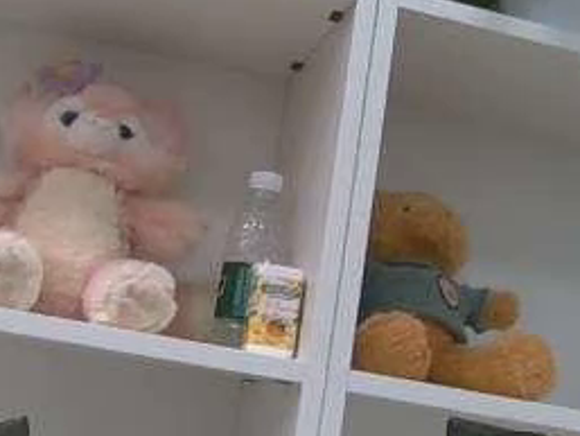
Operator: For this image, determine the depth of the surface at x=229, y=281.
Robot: ~836 mm
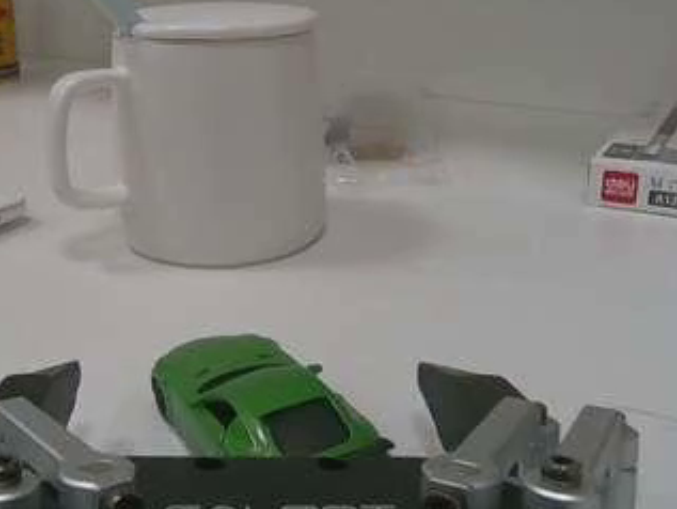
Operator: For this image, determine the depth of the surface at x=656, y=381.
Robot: ~263 mm
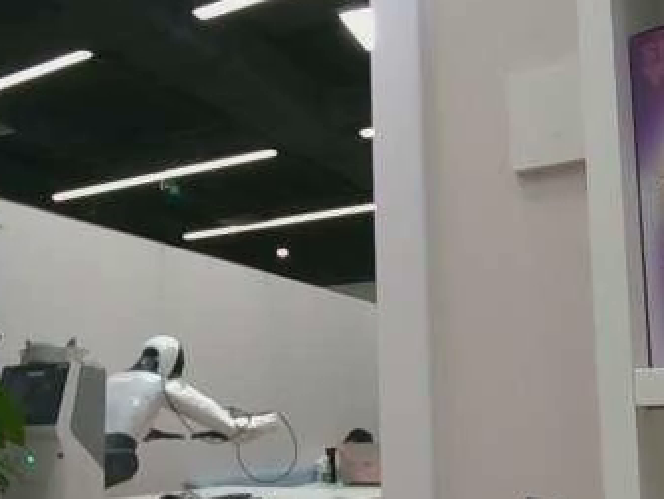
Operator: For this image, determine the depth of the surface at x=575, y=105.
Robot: ~670 mm
